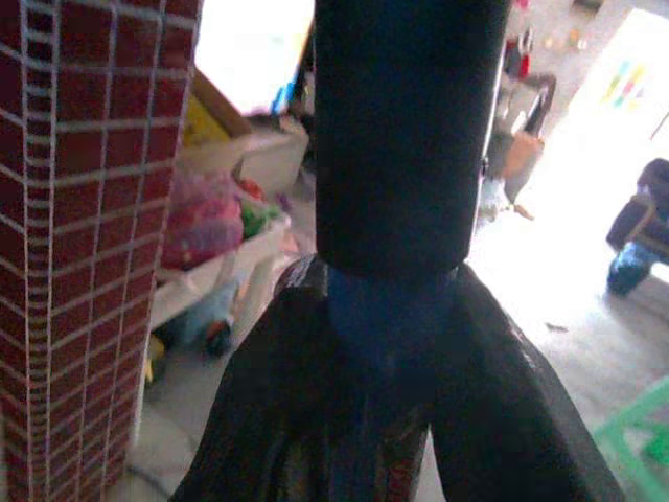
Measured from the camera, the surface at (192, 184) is 76.2 centimeters away.
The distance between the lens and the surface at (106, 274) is 47.3 centimeters.
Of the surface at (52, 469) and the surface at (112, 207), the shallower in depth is the surface at (112, 207).
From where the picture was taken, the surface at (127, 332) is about 56.9 centimeters away.
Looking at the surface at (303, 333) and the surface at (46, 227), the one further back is the surface at (46, 227).
